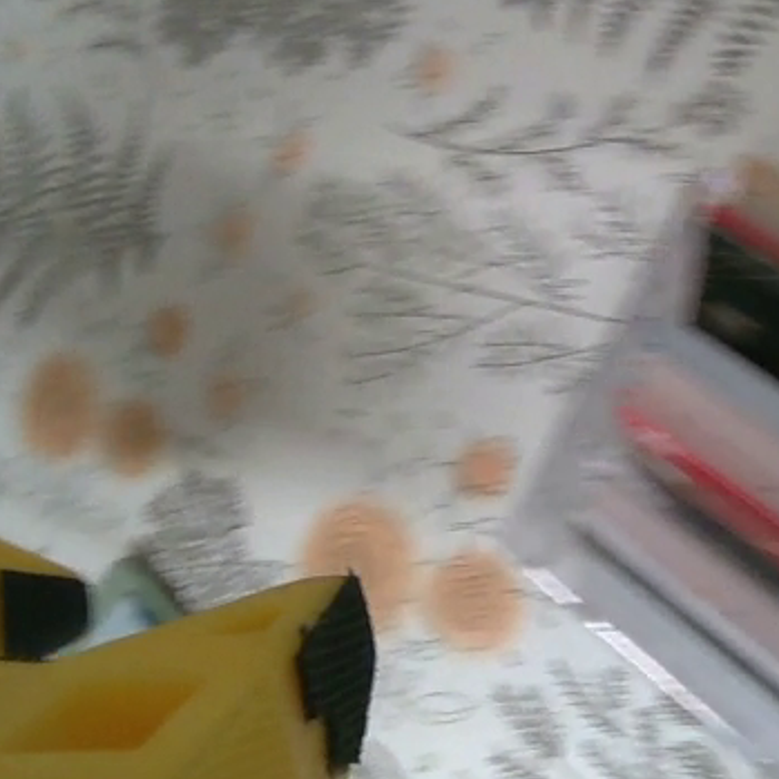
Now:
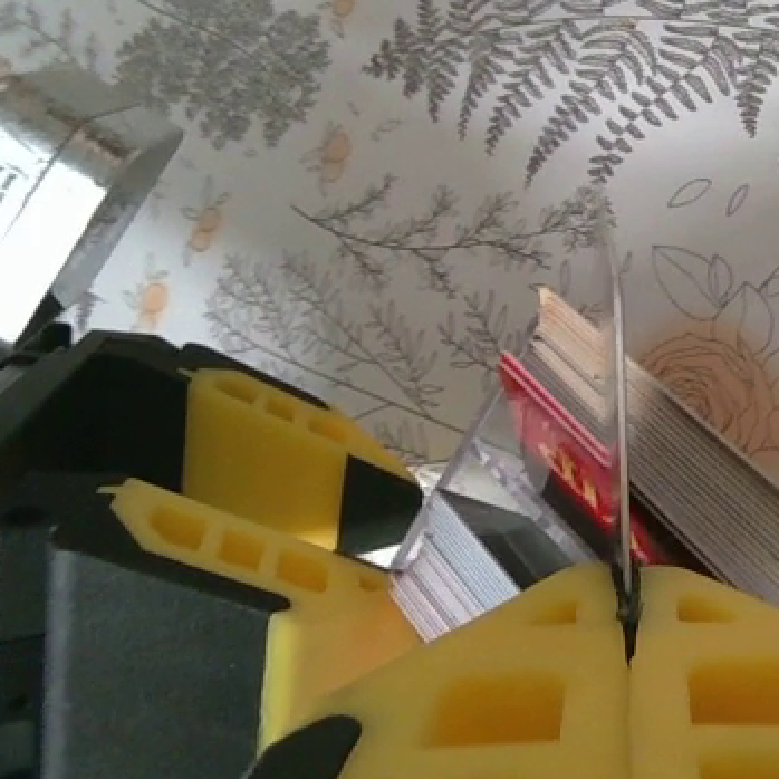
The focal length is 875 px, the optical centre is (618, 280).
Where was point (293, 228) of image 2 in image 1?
[391, 146]
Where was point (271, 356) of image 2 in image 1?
[378, 273]
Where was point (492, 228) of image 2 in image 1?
[619, 126]
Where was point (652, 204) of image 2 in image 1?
out of view
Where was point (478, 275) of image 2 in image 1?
[609, 171]
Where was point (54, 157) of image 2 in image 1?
moved
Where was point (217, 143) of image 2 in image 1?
[292, 70]
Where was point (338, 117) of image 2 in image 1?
[431, 34]
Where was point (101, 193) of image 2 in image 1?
moved
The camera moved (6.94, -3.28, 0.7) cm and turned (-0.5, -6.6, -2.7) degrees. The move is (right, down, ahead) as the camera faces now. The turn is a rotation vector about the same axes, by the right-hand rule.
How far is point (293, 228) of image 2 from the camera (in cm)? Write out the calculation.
In image 1: (391, 146)
Lens distortion: small
Without the rotation = (391, 146) rotated by (0.5, 6.6, 2.7) degrees = (502, 133)
Shift in x = 502 - 293 = 209 px
Pixels from centre = 502 - 618 = -116 px
Depth = (focal length * move right - pixels from centre * move ahead) / shift = (875 * 6.94 - (-116) * 0.7) / 209 = (6072.5 - (-81.2)) / 209 = 6153.7 / 209 = 29.4 cm
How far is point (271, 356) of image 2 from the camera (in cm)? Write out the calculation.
In image 1: (378, 273)
Lens distortion: small
Without the rotation = (378, 273) rotated by (0.5, 6.6, 2.7) degrees = (484, 257)
Shift in x = 484 - 271 = 213 px
Pixels from centre = 484 - 618 = -134 px
Depth = (focal length * move right - pixels from centre * move ahead) / shift = (875 * 6.94 - (-134) * 0.7) / 213 = (6072.5 - (-93.8)) / 213 = 6166.3 / 213 = 28.9 cm
